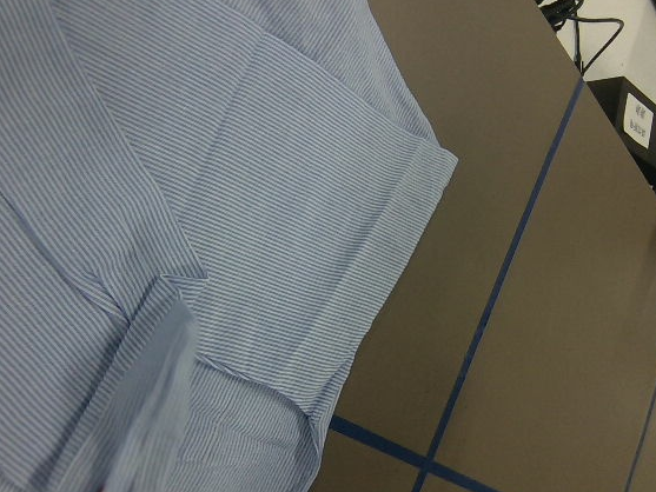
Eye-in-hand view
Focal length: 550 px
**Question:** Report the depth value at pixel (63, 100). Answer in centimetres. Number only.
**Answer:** 25.8

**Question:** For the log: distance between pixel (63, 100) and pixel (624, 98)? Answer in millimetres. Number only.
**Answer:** 681

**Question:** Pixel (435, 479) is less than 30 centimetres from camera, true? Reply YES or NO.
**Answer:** NO

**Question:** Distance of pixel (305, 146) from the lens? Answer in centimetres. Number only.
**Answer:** 34.8

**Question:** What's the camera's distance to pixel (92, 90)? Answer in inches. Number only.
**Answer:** 10.5

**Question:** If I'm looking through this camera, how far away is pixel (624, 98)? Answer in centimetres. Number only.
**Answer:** 70.1

